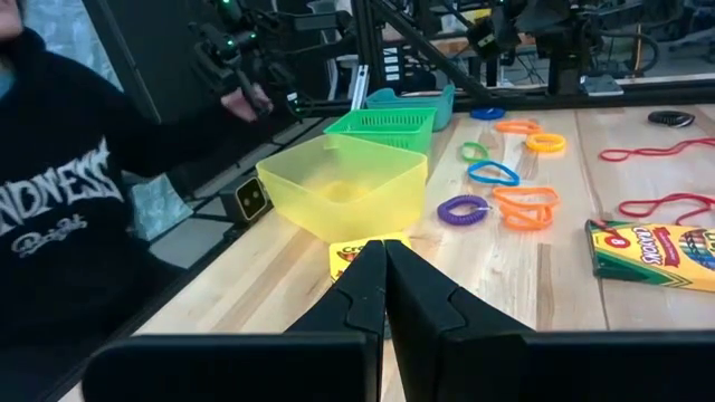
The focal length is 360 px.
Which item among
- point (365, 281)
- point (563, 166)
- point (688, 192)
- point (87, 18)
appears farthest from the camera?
point (87, 18)

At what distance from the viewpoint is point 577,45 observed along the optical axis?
0.588 m

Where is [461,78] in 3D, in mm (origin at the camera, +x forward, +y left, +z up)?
(689, -203, 232)

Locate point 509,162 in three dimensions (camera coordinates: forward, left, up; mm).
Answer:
(493, -211, 51)

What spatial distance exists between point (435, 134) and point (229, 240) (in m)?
0.387

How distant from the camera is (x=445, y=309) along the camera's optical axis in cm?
6.5

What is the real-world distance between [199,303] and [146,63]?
7.162 feet

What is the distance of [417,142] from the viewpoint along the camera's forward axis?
0.502m

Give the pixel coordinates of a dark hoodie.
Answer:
[67, 212]

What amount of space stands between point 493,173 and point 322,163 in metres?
0.227

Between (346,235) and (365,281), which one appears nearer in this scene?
(365,281)

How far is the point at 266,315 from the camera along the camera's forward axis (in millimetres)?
311

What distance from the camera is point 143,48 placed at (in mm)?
2018

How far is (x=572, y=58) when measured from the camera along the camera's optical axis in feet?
1.994

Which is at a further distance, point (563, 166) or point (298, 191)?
point (563, 166)

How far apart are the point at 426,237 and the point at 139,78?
7.237 ft

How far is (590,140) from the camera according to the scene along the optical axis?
0.512m

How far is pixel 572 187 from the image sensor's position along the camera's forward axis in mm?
414
